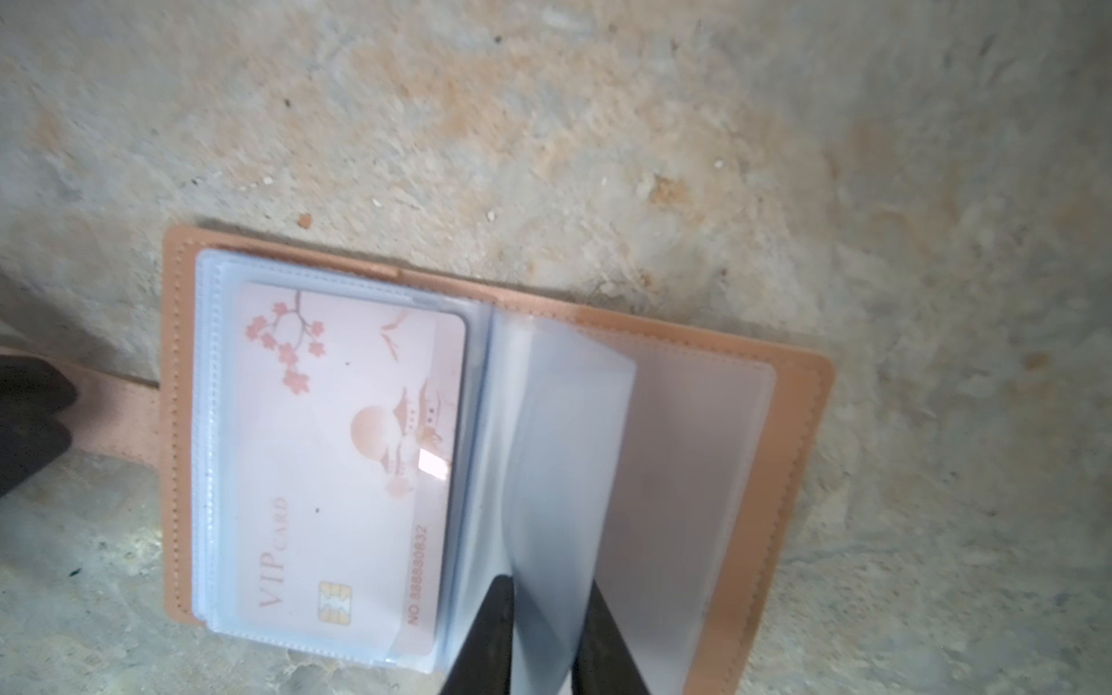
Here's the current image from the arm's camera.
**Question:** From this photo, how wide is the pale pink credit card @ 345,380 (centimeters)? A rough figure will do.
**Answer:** Roughly 6cm.

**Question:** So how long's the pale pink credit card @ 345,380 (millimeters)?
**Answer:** close to 87mm

